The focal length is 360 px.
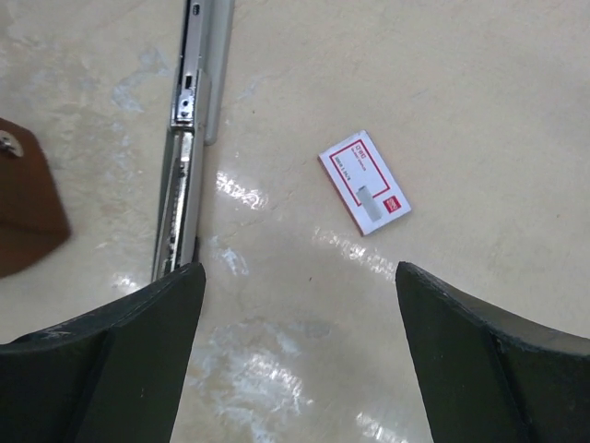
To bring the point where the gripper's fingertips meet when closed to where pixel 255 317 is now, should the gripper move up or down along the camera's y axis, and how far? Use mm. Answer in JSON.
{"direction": "down", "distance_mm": 48}

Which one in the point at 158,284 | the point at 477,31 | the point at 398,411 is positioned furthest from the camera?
the point at 477,31

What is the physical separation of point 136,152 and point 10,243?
10.5 centimetres

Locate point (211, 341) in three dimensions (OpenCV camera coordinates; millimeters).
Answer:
(-67, 85, 267)

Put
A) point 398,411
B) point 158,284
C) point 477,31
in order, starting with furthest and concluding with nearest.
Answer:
1. point 477,31
2. point 398,411
3. point 158,284

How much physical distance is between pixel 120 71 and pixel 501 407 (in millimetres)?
330

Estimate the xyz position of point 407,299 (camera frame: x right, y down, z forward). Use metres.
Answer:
(0.038, 0.027, 0.133)

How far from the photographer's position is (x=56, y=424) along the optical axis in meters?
0.065

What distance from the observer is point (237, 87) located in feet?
0.930

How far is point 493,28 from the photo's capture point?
10.88 inches

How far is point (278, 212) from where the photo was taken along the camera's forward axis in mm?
272

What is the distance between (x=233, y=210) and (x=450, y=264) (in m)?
0.164

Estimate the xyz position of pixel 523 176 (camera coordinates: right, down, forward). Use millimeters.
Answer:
(163, -37, 265)

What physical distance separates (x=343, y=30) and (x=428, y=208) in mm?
153

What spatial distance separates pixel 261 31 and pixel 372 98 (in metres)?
0.104

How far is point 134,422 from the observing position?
89mm

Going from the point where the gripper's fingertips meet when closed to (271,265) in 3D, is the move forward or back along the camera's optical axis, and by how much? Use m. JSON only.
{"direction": "forward", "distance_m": 0.120}

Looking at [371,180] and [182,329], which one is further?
[371,180]

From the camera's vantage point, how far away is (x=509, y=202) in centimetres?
26.3

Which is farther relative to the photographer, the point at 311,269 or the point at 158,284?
the point at 311,269

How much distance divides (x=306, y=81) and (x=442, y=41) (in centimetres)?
10.9

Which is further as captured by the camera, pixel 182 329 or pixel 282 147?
pixel 282 147

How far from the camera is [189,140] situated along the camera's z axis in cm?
25.6

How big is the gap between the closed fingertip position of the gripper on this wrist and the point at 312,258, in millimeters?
119

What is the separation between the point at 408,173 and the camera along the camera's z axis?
0.270 metres

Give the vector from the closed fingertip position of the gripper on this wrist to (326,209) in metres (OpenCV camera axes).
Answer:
(0.020, -0.031, 0.121)

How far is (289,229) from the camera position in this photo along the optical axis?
27.1cm
